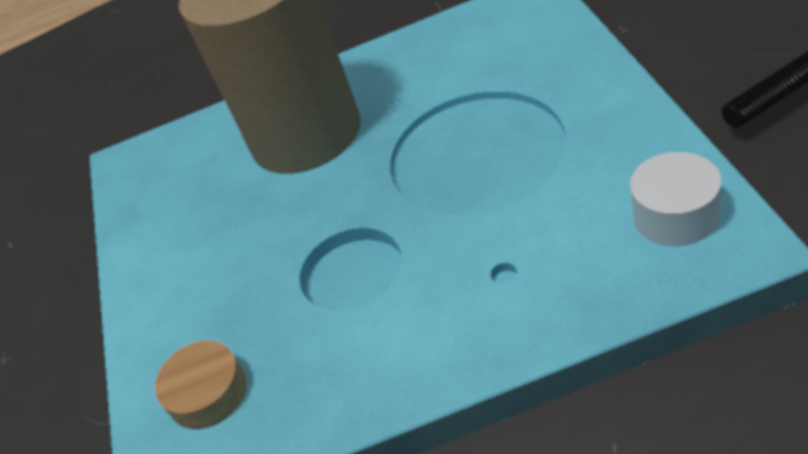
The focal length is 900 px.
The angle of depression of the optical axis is 45°.
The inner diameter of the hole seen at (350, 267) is 0.031 m.
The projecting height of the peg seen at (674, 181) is 0.013 m.
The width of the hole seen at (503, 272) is 0.007 m.
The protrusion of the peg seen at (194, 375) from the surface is 0.008 m.
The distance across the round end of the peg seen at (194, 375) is 0.023 m.
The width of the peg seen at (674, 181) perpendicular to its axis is 0.022 m.
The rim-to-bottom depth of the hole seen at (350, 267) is 0.006 m.
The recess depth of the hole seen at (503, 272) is 0.004 m.
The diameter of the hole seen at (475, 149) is 0.055 m.
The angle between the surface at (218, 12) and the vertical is 90°.
